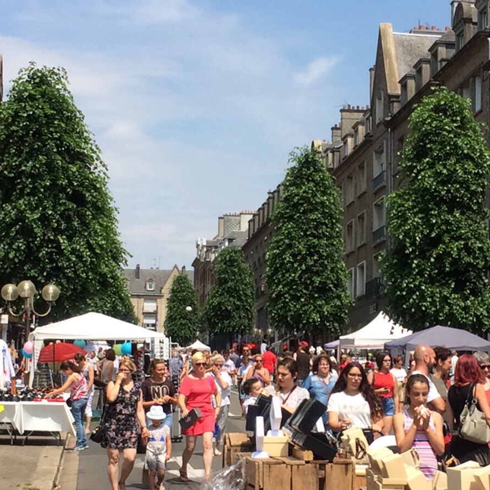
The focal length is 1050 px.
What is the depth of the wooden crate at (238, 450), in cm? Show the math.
Endpoints: (230, 432), (230, 465)
Physical span ≈ 22.1 cm
Span in pixels = 465 - 432 = 33 px
Distance from the camera = focal length · physical span / span in pixels = 1050 · 22.1 / 33 = 703.2 cm
